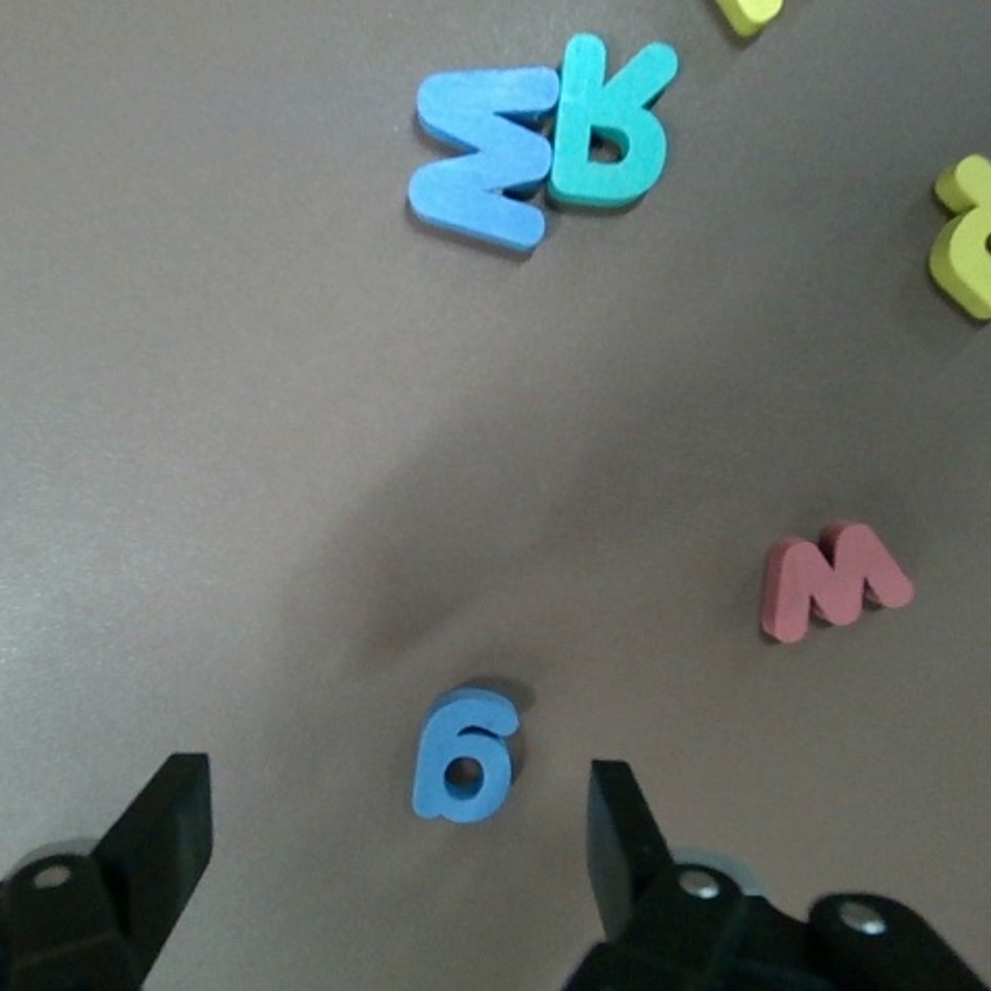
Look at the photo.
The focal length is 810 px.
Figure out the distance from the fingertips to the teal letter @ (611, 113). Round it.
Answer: 16 cm
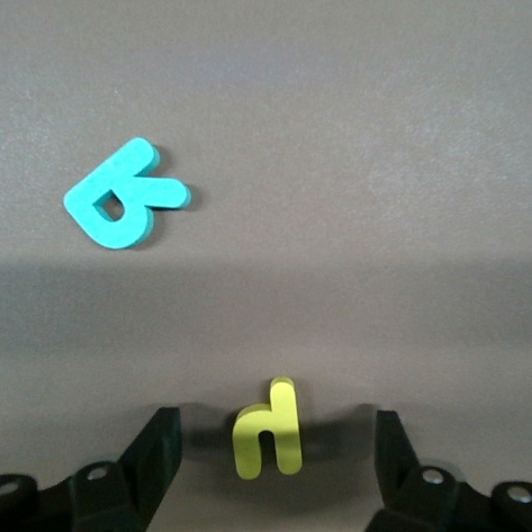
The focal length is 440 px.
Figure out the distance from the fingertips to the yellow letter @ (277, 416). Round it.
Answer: 2 cm
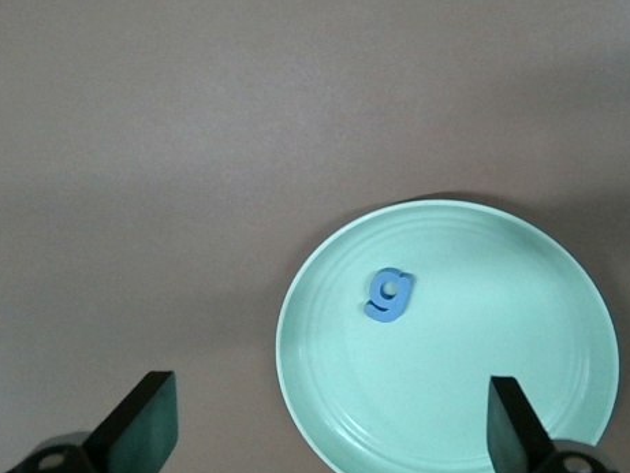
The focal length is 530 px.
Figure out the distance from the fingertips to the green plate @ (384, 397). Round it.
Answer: 19 cm
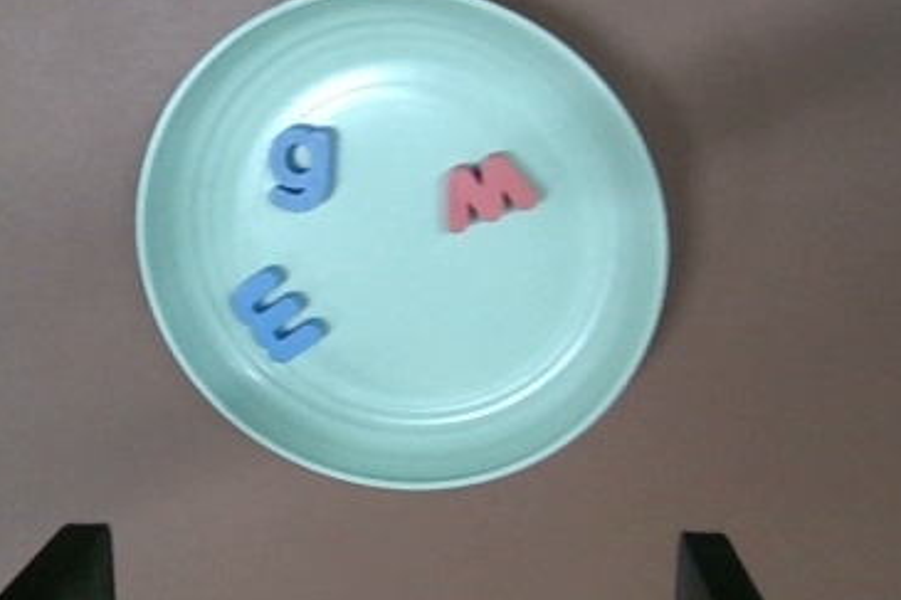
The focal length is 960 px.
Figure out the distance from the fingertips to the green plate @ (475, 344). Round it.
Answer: 22 cm
